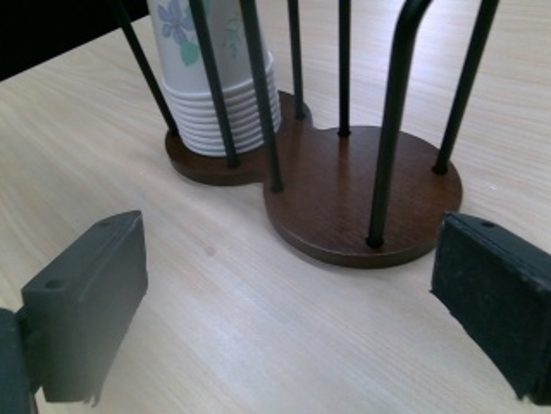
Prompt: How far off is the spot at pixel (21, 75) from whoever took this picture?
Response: roughly 0.432 meters

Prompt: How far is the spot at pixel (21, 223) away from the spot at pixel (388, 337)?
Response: roughly 0.235 meters

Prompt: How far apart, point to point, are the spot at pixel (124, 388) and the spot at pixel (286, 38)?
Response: roughly 0.363 meters

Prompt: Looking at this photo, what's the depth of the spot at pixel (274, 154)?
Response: roughly 0.198 meters

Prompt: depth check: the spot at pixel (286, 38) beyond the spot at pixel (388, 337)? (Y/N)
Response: Y

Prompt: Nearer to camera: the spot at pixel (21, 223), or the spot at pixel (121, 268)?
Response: the spot at pixel (121, 268)

